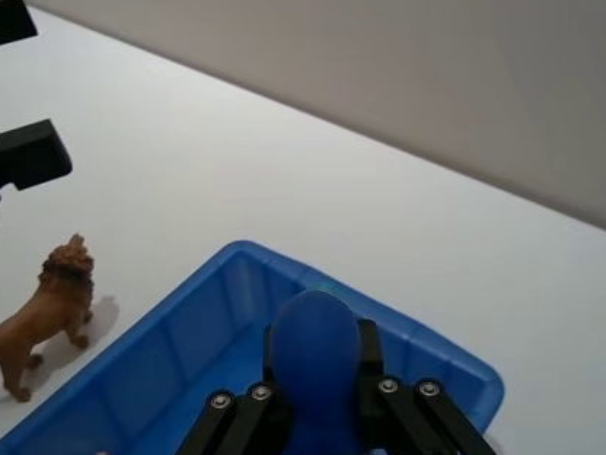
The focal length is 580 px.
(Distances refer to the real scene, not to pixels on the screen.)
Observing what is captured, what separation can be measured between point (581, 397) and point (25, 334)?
13.47 inches

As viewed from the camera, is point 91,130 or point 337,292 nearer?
point 337,292

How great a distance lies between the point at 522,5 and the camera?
40.1 centimetres

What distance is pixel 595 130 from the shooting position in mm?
420

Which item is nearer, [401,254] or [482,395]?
[482,395]

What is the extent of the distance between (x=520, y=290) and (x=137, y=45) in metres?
0.56

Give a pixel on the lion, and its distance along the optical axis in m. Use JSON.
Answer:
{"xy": [37, 327], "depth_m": 0.360}

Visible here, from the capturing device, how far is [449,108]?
49.1 centimetres

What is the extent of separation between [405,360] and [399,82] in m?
0.28

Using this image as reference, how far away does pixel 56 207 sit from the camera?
50.6 centimetres

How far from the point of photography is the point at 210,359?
374mm

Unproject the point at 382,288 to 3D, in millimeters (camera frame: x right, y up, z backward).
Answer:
(58, -44, -422)

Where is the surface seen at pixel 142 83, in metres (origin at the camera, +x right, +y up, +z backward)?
(-0.185, 0.165, -0.649)

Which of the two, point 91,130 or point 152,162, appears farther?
point 91,130

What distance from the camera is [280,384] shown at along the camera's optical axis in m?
0.15

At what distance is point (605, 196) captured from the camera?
1.461 ft

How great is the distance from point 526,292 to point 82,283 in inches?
11.98

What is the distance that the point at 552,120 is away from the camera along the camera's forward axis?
1.434 feet
